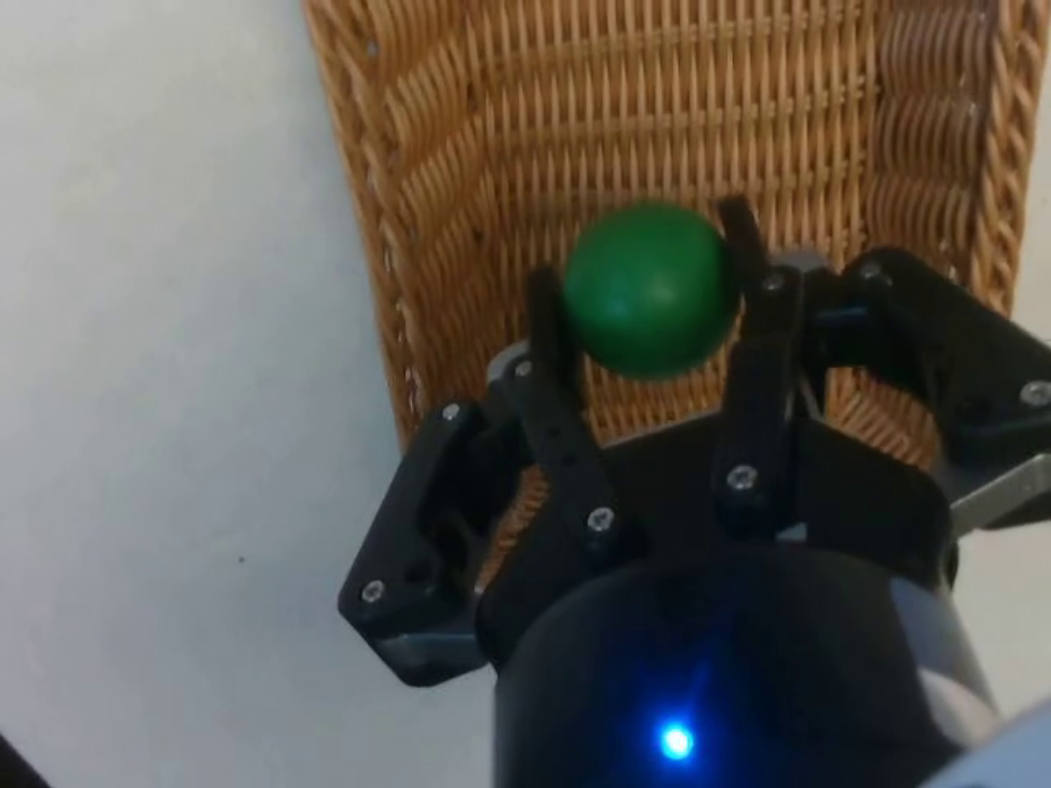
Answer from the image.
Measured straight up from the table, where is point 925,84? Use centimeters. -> About 3.3 centimetres
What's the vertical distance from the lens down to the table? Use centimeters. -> About 33.2 centimetres
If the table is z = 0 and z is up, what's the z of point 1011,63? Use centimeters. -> About 5.8 centimetres
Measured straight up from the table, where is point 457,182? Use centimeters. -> About 3.0 centimetres
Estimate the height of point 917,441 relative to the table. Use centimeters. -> About 4.5 centimetres
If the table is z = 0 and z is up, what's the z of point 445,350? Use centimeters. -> About 4.7 centimetres
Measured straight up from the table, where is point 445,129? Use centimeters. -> About 3.2 centimetres
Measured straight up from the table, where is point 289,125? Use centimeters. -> About 0.0 centimetres
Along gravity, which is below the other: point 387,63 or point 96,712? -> Point 96,712
